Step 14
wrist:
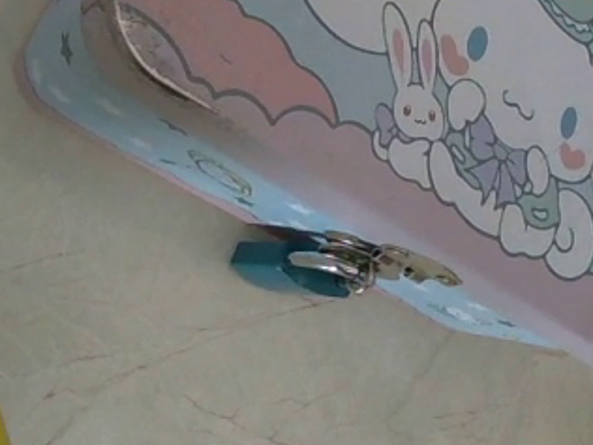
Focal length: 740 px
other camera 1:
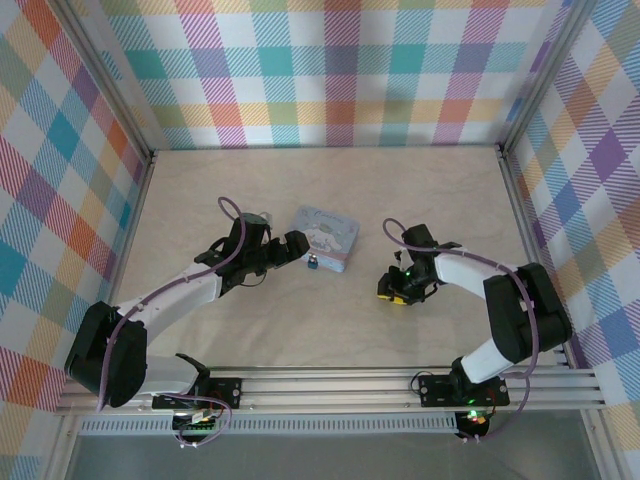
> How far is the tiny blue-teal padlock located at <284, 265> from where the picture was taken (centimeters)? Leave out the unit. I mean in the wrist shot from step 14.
19.1
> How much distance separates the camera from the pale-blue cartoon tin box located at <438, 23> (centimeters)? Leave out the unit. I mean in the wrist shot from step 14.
14.8
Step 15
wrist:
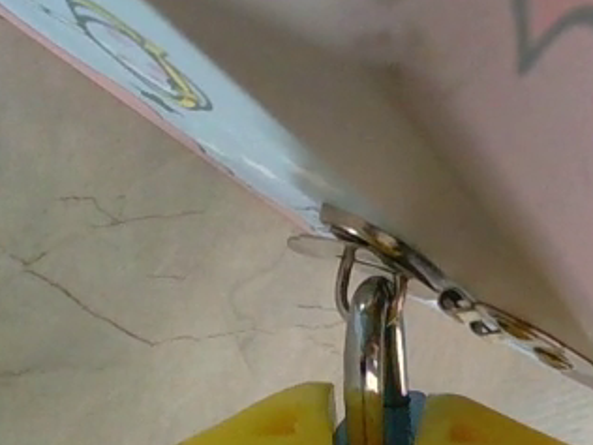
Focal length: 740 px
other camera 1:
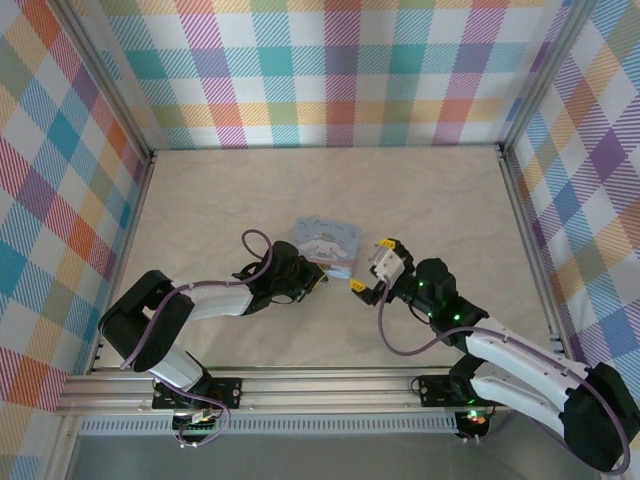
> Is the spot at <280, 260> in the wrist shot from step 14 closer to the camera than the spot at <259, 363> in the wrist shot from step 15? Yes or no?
No
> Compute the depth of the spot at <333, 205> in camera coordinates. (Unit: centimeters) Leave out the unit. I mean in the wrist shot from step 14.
13.9
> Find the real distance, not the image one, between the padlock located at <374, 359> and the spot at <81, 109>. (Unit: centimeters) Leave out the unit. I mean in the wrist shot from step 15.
5.4
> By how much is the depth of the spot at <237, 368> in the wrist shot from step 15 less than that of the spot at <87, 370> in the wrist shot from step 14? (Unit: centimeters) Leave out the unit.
4.1
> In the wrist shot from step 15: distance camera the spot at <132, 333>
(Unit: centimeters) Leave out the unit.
12.5
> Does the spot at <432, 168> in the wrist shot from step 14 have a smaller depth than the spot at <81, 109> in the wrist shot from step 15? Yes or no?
No
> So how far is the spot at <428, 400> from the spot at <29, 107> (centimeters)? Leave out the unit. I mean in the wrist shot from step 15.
6.2
